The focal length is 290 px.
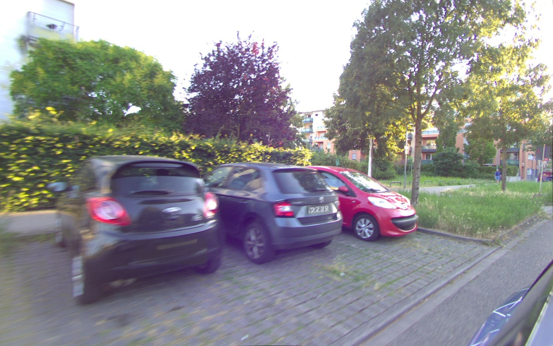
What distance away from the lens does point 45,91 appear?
11476 millimetres

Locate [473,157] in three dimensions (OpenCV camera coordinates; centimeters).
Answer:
(3339, -194, 4760)

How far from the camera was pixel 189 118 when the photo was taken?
13.4 metres

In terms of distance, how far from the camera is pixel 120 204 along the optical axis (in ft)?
9.52

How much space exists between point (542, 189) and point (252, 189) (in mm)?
21241

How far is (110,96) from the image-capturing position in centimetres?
1072

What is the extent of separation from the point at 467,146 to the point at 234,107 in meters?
48.6

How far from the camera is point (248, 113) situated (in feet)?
44.9

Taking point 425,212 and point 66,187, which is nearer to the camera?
point 66,187

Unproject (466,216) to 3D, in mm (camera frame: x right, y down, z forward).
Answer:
(4560, 1056, 6745)

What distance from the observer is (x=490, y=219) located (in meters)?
6.58

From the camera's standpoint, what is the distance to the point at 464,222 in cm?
667

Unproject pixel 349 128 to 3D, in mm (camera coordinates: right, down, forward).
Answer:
(5678, -2937, 21229)

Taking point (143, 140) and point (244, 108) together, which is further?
point (244, 108)

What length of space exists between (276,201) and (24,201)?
647cm

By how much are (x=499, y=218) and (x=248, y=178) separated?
630 cm

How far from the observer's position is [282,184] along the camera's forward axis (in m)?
4.24

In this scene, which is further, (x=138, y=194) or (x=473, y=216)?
(x=473, y=216)

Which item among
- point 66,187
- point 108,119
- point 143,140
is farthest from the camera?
point 108,119

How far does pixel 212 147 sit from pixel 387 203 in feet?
20.3

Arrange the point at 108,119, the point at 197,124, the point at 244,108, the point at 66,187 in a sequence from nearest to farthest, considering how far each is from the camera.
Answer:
1. the point at 66,187
2. the point at 108,119
3. the point at 197,124
4. the point at 244,108

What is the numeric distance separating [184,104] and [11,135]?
23.7ft

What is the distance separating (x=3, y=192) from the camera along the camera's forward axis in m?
6.57
